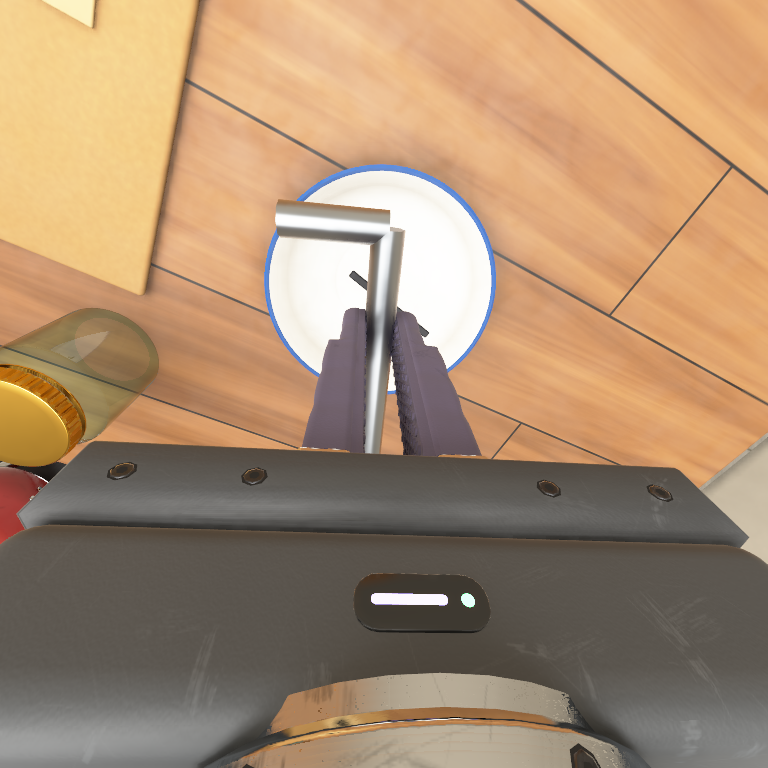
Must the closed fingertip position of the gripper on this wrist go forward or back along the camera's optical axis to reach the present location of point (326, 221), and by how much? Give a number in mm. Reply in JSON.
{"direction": "back", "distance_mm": 42}

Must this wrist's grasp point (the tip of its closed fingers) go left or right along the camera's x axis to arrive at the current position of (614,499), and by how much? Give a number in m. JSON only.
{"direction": "right", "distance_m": 0.049}

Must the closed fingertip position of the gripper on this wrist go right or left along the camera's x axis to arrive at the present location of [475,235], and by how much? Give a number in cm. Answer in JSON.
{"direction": "right", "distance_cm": 7.1}

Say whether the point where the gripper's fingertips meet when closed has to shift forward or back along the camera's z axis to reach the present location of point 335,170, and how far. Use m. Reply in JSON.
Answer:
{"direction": "forward", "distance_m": 0.086}

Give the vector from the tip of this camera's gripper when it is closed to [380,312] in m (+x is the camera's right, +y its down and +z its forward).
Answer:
(0.001, -0.006, -0.020)

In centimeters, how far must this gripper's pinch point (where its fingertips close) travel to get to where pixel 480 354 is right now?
19.8

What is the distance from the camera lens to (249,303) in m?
0.34

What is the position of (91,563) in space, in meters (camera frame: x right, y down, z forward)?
(-0.041, 0.025, 0.053)

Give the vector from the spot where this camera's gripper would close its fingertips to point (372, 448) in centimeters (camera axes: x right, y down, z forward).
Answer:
(-0.4, 6.9, 2.4)

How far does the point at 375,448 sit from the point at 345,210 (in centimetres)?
13.5

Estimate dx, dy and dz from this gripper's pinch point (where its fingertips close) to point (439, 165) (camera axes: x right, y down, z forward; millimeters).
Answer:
(46, -142, 87)

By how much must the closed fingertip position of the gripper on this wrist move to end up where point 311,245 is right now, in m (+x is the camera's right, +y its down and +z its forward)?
(-0.056, -0.083, 0.098)

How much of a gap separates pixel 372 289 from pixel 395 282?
0.46 inches

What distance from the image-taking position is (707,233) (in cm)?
32.5

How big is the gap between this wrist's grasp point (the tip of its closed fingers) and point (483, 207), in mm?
177

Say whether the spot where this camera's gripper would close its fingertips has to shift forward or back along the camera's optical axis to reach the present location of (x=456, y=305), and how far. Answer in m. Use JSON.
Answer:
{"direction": "forward", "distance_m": 0.125}

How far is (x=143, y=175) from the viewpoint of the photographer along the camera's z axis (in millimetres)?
283

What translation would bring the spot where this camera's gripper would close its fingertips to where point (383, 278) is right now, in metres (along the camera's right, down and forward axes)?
(0.003, -0.021, -0.029)

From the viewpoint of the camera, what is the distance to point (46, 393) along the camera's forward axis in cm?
25.3

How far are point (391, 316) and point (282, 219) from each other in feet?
0.22
